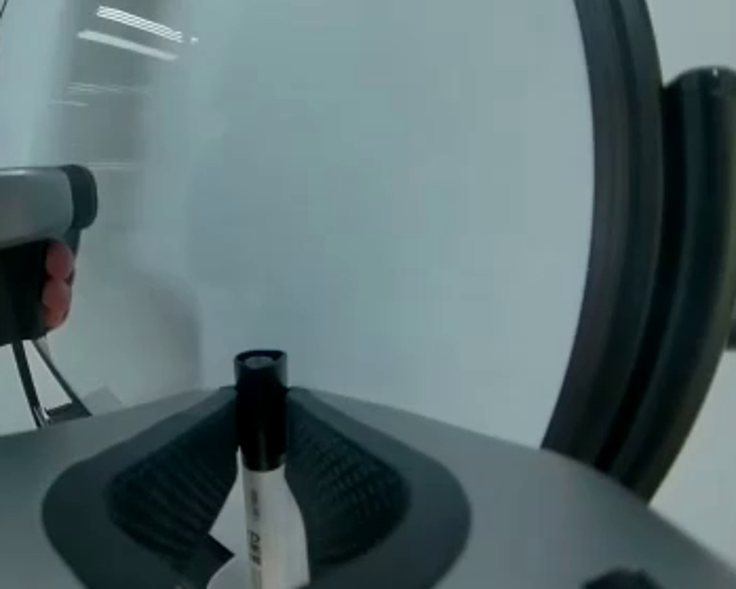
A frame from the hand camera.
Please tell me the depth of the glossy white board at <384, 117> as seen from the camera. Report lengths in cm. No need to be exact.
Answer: 10
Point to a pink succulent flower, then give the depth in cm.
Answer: Not visible
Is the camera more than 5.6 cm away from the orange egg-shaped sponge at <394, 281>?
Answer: No orange egg-shaped sponge in view
